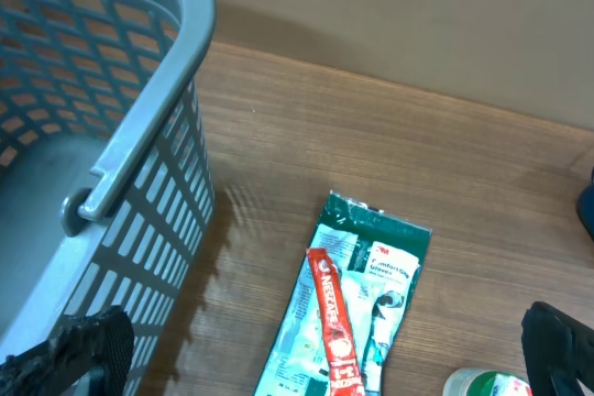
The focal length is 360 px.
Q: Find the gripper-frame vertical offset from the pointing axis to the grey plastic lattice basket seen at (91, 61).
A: 41mm up
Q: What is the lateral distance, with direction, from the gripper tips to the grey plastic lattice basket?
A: 238mm to the left
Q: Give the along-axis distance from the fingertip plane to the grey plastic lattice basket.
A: 295mm
